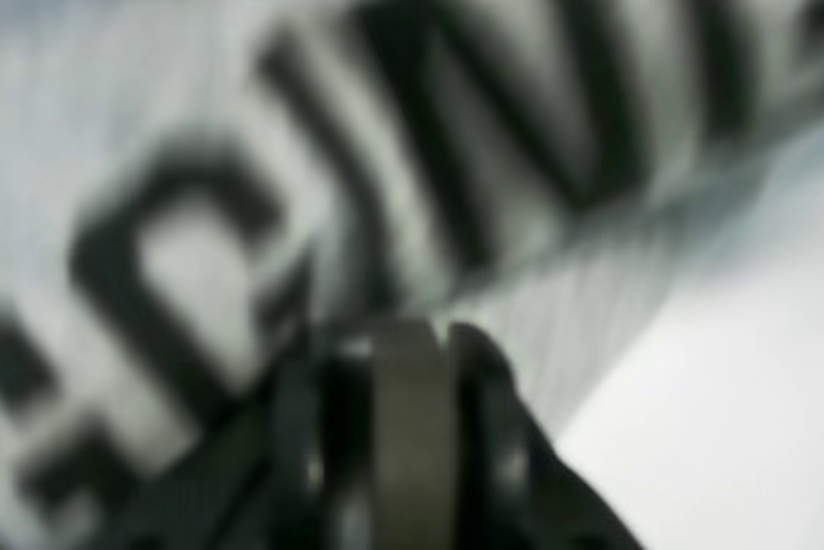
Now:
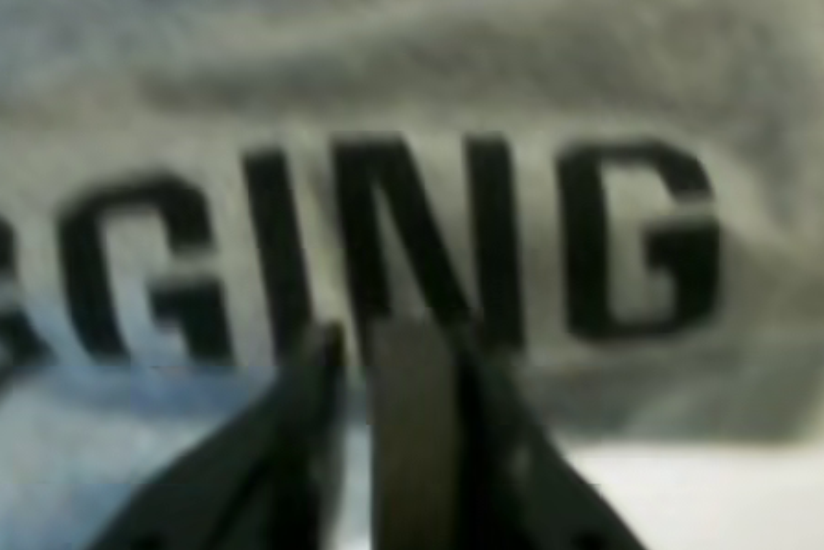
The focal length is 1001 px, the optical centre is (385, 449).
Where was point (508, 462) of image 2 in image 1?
on the gripper
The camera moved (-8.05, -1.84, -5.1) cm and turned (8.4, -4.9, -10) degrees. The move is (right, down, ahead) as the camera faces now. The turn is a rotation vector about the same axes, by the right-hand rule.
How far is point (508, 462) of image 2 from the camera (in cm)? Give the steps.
Match in image 1: it moves with the camera, so can't triangulate
Depth ≈ 9.4 cm
